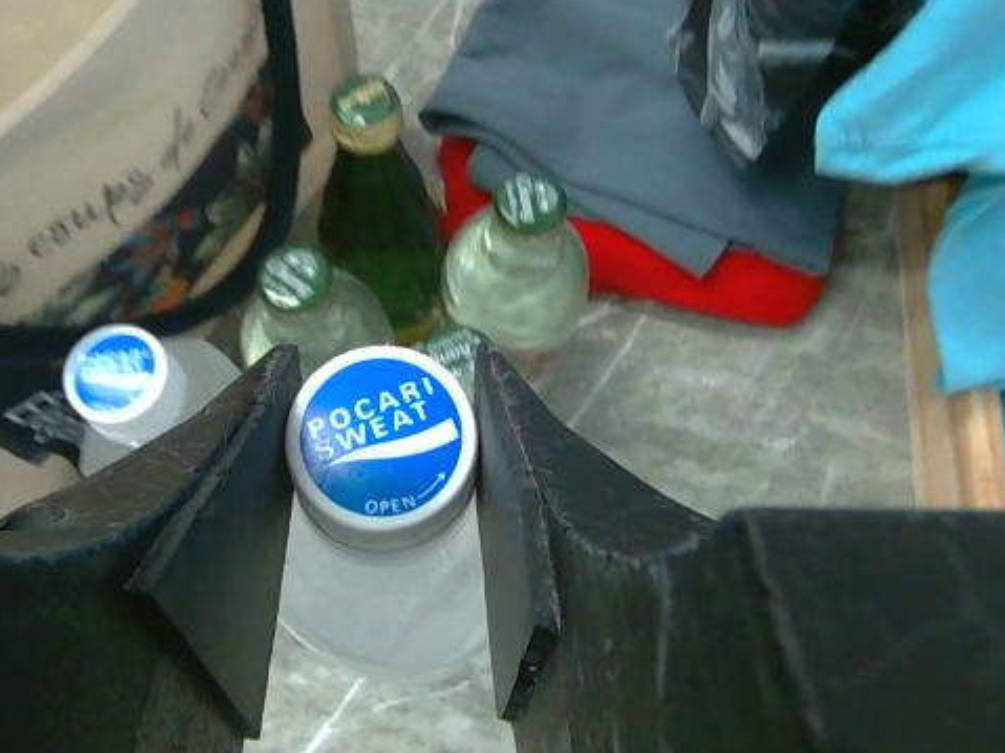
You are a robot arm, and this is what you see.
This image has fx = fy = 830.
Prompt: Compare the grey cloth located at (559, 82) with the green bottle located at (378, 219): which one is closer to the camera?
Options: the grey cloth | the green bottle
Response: the green bottle

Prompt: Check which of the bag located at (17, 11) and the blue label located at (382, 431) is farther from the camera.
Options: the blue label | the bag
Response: the bag

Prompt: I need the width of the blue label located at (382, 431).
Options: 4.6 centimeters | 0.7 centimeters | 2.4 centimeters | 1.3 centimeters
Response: 2.4 centimeters

